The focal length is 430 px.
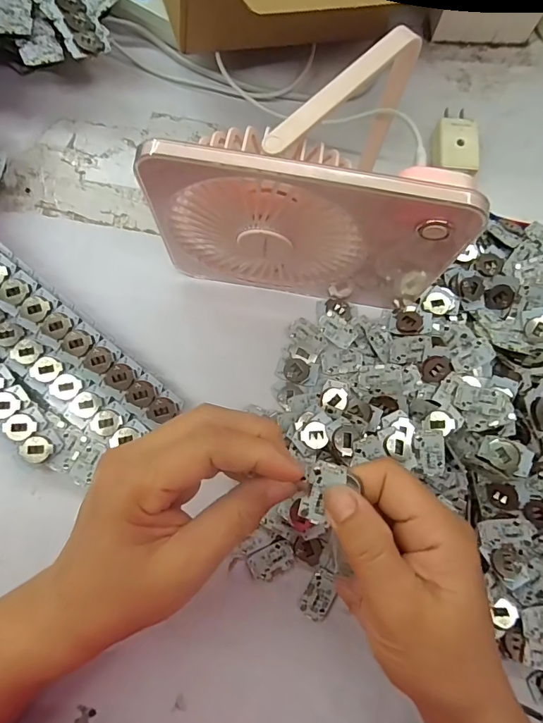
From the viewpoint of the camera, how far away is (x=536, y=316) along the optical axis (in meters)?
0.31

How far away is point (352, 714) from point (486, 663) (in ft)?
0.42

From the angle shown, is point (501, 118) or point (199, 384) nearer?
point (199, 384)

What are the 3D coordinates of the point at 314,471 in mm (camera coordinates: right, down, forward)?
(21, 55, 212)

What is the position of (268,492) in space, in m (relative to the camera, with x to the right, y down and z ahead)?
(-0.001, 0.062, 0.202)

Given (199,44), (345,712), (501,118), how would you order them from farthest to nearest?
(501,118), (199,44), (345,712)

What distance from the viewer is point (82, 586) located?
18.4 cm

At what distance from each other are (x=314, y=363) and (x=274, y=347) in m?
0.03

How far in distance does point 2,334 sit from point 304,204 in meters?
0.22

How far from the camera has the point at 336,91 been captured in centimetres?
20.7

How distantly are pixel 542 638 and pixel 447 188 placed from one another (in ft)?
0.92

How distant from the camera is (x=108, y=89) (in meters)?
0.36

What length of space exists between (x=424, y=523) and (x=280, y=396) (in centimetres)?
13.7

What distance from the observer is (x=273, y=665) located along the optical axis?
273 millimetres

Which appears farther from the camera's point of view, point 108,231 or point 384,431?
point 108,231

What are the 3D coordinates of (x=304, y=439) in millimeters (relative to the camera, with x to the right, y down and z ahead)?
(21, 50, 278)

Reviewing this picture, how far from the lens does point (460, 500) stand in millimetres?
287

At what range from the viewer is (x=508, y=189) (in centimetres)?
35.3

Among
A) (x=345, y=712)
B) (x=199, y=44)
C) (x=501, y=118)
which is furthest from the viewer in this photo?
(x=501, y=118)

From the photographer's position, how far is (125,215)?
0.34 m

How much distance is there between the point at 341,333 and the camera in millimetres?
313

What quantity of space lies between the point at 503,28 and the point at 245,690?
56.2 cm

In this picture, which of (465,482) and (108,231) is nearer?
(465,482)
